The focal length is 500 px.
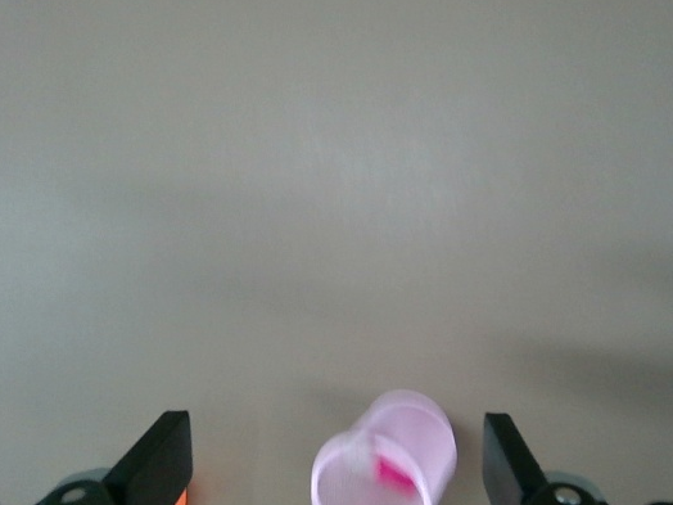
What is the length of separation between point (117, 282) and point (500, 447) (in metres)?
0.510

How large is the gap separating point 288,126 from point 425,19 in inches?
5.80

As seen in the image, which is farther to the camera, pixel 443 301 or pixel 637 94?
pixel 443 301

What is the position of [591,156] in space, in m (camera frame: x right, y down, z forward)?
(0.185, -0.070, 0.348)

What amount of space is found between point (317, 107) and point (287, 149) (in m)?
0.047

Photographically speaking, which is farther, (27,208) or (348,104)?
(27,208)

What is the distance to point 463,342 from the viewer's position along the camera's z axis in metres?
0.398

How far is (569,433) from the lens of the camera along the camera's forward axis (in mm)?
368

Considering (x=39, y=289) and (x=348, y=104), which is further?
(x=39, y=289)

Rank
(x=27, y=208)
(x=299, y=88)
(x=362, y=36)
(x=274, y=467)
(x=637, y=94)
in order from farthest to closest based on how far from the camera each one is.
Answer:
(x=27, y=208) → (x=274, y=467) → (x=299, y=88) → (x=362, y=36) → (x=637, y=94)

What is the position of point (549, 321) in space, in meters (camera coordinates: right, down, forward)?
(0.162, 0.053, 0.369)

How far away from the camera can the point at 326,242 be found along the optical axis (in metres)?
0.443

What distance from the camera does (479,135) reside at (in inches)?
15.02

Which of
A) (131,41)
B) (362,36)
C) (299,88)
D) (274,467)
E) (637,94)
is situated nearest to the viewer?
(637,94)

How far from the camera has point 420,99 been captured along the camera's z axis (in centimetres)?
40.0

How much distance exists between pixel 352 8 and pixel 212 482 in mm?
476

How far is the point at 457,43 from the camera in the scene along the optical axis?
1.258ft

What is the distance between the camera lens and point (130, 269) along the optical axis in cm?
54.4

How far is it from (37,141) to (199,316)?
11.42 inches

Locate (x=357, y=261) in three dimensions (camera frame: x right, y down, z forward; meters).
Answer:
(0.019, 0.008, 0.432)

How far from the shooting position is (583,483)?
0.365 metres

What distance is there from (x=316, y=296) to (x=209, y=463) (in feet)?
0.723

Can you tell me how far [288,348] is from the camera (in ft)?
1.536
